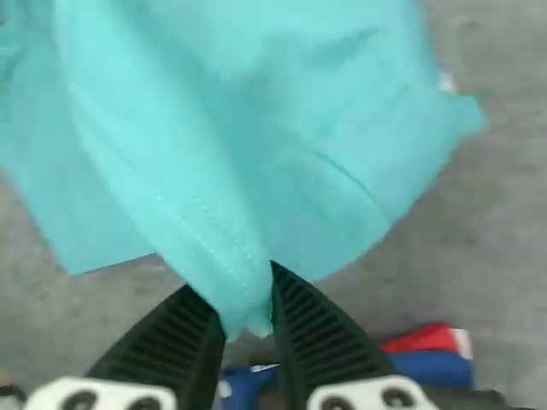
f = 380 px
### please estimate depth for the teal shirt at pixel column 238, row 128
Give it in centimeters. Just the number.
19.5

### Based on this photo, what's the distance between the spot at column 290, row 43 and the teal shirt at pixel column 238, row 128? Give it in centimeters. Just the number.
4.8

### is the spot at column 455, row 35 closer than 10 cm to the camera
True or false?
false

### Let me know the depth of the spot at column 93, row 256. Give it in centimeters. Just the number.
22.8

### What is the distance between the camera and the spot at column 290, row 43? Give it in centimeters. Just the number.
18.9

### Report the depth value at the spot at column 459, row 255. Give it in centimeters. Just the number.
26.2

